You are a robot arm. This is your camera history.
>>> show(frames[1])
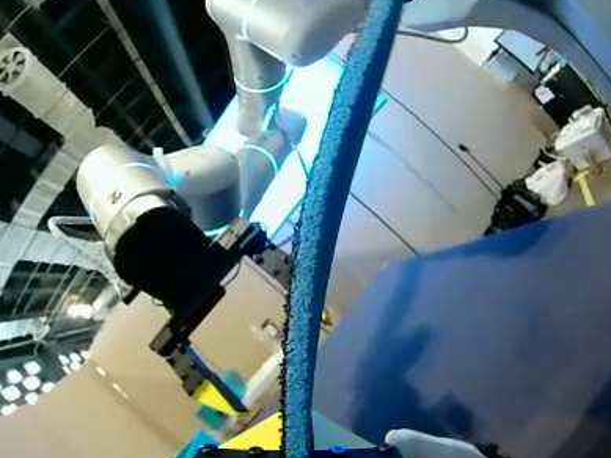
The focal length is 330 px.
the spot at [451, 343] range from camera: 37 cm
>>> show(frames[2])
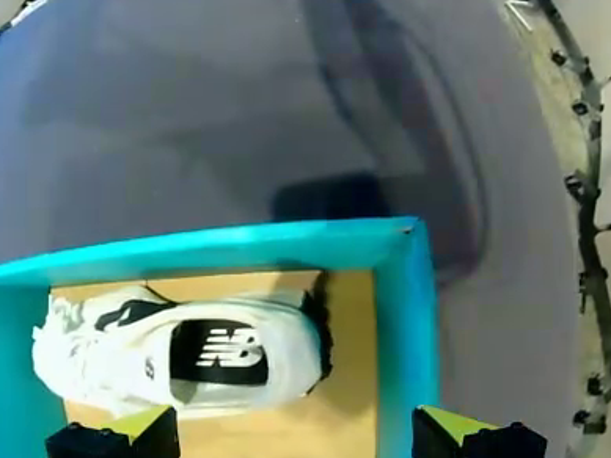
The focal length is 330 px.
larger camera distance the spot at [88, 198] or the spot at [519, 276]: the spot at [88, 198]
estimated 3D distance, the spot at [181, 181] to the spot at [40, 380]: 27 cm
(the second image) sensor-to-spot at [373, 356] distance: 27 cm
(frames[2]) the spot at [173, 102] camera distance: 34 cm
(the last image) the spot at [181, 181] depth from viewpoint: 32 cm
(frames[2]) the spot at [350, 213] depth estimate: 30 cm
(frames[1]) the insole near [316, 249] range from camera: 7 cm
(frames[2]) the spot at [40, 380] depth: 25 cm
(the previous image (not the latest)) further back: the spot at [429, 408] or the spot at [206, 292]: the spot at [429, 408]
